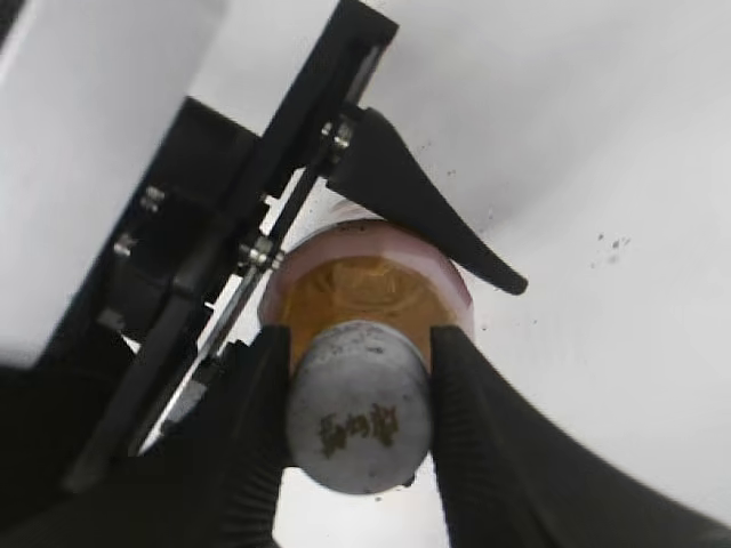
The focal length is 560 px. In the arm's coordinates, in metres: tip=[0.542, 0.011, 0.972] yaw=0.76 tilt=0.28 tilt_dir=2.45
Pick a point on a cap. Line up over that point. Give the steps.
Cap: pixel (356, 424)
Going straight down, the gripper lands at: (363, 371)
Offset right in the picture ≈ -0.001 m
Offset up in the picture ≈ -0.003 m
Picture right, in the arm's axes = (cos(yaw), sin(yaw)) = (cos(0.76), sin(0.76)) = (0.725, 0.689)
Picture up, in the arm's axes = (-sin(yaw), cos(yaw)) = (-0.689, 0.725)
Move = offset right * picture right + offset up * picture up = -0.001 * (0.725, 0.689) + (-0.003) * (-0.689, 0.725) = (0.001, -0.003) m
Target = tip + move = (0.542, 0.011) + (0.001, -0.003) = (0.543, 0.008) m
Distance to move = sqrt(0.001^2 + (-0.003)^2) = 0.003 m
Lined up before the move (within 0.02 m)? 0.003 < 0.02, so yes
